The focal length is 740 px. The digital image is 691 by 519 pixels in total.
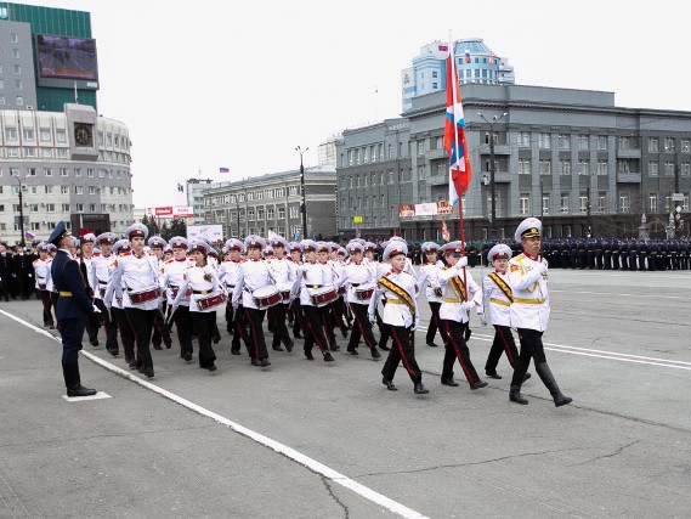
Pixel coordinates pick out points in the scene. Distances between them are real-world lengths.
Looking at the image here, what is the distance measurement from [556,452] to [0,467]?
478 centimetres

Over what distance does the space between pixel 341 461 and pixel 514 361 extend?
11.6 ft

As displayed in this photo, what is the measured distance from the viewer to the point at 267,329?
1577 cm

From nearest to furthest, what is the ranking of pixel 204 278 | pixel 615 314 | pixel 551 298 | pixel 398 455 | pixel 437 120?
pixel 398 455 → pixel 204 278 → pixel 615 314 → pixel 551 298 → pixel 437 120

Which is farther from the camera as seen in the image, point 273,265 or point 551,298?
point 551,298

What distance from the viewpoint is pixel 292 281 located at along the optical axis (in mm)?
12426

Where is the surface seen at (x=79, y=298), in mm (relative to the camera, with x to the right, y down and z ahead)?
(-3340, 488, 9303)

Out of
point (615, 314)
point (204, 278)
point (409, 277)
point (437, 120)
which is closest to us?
point (409, 277)

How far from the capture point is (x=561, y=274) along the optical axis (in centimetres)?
3337

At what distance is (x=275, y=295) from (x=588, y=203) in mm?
66366

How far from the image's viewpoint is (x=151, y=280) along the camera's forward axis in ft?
35.5

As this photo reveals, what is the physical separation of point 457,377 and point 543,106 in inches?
2646

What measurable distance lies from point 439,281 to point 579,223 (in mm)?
69609

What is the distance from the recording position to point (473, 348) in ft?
40.6

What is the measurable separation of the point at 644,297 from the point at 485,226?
1987 inches

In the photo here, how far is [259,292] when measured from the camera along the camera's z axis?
11.4 m

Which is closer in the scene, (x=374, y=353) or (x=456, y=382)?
(x=456, y=382)

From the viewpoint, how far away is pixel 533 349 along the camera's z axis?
7925mm

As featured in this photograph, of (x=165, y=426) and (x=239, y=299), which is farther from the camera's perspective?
(x=239, y=299)

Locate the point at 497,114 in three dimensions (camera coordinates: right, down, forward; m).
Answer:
(14.47, -13.77, 70.44)

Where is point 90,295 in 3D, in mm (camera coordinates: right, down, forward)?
(-4695, 671, 13637)

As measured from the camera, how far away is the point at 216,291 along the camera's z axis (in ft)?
37.2

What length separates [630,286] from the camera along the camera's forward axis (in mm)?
24461
